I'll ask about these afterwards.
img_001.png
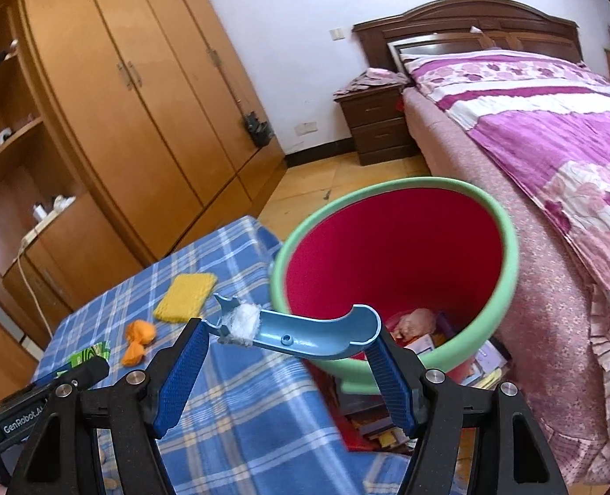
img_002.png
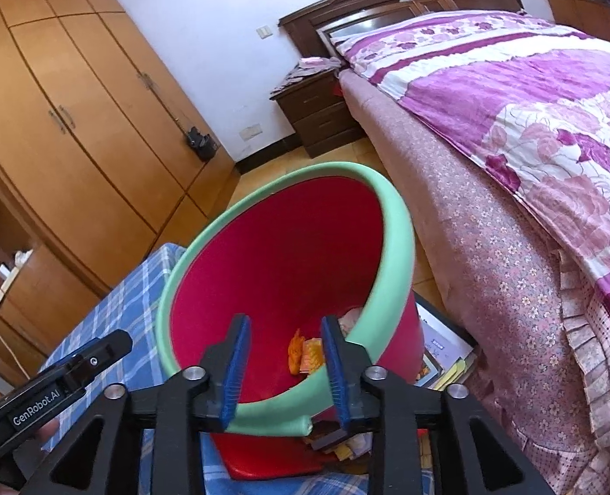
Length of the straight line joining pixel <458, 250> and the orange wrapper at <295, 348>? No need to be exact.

About 269 mm.

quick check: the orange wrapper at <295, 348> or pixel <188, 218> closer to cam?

The orange wrapper at <295, 348>.

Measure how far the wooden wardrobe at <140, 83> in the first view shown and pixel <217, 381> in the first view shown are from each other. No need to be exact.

About 1273 mm.

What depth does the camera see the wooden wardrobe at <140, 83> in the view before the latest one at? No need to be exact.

About 891 mm.

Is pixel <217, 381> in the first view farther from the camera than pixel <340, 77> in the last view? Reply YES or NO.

NO.

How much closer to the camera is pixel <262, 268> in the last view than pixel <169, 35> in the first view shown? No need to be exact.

684 mm.

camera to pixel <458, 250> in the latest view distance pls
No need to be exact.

About 323 mm.

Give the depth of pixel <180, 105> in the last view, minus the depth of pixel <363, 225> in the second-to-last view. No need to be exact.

1273 mm.

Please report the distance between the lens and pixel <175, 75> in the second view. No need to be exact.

About 1637 mm.

